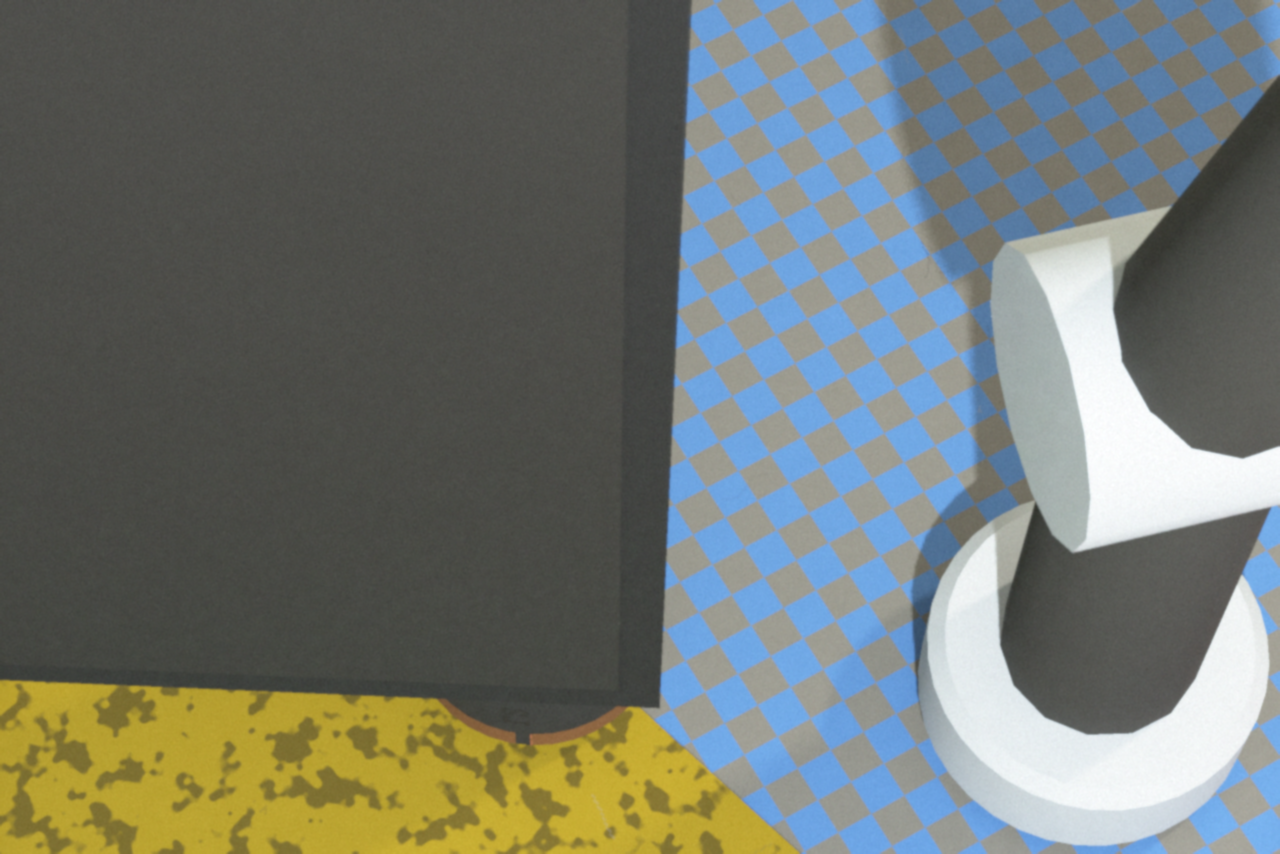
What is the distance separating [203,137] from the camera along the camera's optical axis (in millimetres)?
514

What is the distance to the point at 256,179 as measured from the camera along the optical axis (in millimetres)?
525

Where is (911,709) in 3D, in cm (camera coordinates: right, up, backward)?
(6.9, -7.2, -85.5)

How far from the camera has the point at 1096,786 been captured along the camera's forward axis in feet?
2.657

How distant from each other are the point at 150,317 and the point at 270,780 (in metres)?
0.295

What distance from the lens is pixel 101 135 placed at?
515 mm

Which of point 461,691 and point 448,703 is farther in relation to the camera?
point 448,703

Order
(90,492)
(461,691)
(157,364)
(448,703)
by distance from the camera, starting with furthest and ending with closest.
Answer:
(448,703) > (461,691) > (90,492) > (157,364)

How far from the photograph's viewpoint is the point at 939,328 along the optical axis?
0.902 metres

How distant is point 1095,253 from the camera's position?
66.6 cm

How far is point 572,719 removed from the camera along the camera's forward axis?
2.722 feet

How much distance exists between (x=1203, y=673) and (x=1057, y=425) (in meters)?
0.170

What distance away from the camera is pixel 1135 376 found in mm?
650

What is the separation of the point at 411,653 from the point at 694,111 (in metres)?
0.269

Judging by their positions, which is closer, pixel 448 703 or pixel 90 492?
pixel 90 492

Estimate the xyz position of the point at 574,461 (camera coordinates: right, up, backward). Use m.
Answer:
(-0.012, -0.006, -0.615)

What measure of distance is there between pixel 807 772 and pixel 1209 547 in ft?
0.548

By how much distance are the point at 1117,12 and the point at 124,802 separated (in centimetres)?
35.1

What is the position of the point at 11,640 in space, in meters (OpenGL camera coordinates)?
(-0.132, -0.045, -0.708)

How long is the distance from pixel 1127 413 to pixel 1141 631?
11.5 centimetres

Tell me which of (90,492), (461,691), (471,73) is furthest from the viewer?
(461,691)

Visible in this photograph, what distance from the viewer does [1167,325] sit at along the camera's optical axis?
61.7 centimetres
